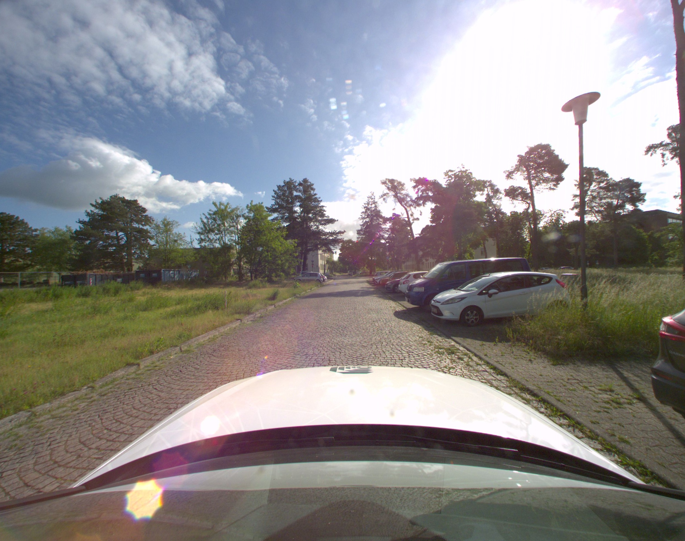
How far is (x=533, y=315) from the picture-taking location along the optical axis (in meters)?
6.03

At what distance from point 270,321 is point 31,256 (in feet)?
269

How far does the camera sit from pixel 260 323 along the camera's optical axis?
8.11m

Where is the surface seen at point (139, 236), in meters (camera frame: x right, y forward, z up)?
(-45.06, 55.45, 6.92)

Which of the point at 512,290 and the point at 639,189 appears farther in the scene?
the point at 639,189

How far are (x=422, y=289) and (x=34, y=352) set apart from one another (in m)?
10.3

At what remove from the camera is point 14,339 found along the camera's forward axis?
5.93 m

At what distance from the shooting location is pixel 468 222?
31.0m

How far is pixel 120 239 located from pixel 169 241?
9.21 metres

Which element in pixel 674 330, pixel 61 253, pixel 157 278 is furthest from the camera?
pixel 61 253

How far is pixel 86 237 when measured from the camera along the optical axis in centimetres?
4772

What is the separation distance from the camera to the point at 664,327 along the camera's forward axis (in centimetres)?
228

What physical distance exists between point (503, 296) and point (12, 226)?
97.6 metres

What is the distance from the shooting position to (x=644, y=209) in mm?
44350

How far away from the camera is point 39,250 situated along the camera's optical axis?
5678cm

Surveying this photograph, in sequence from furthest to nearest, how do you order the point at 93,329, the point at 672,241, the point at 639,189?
1. the point at 672,241
2. the point at 639,189
3. the point at 93,329

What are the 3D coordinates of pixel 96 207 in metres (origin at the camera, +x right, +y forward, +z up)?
(-51.01, 52.15, 12.39)

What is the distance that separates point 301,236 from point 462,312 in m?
44.4

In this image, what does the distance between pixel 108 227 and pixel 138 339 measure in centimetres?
6592

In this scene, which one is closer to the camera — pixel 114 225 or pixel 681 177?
pixel 681 177

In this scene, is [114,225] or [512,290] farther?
[114,225]

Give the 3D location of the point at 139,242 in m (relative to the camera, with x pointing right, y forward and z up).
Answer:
(-50.53, 62.46, 6.28)

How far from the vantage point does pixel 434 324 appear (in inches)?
290
